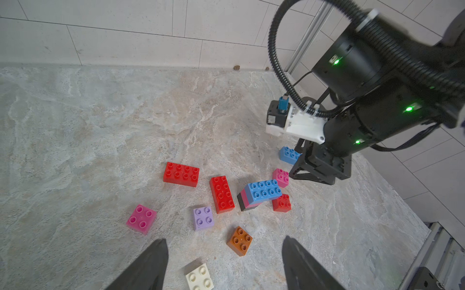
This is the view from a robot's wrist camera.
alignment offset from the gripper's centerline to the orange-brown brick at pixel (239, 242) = 2.3 centimeters to the right / 16.0 centimeters down.
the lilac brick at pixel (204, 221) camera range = 26.8 centimeters.
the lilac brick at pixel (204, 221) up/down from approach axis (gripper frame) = 13.0 centimeters down.
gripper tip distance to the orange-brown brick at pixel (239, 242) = 19.8 centimeters.
